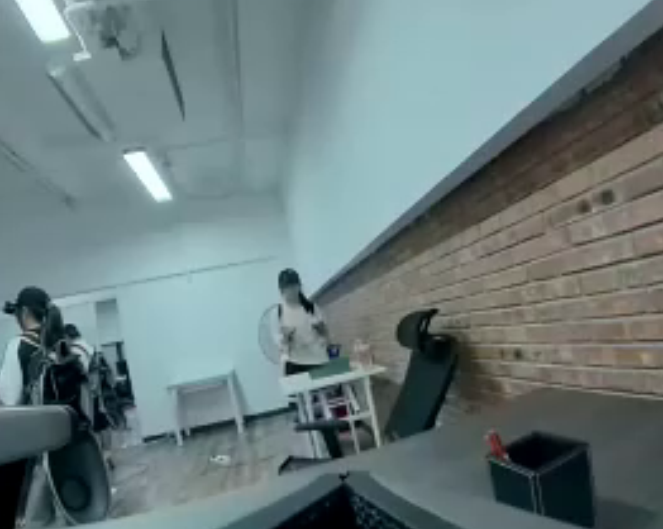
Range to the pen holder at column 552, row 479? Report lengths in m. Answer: Looks like 0.324 meters.
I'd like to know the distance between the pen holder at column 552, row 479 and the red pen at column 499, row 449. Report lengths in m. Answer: Looks like 0.081 meters.
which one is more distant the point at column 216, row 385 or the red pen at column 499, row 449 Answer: It's the point at column 216, row 385.
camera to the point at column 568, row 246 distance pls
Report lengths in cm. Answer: Estimated at 83.3 centimeters.
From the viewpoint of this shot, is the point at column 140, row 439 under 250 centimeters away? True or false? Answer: false
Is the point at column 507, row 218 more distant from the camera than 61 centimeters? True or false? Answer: true
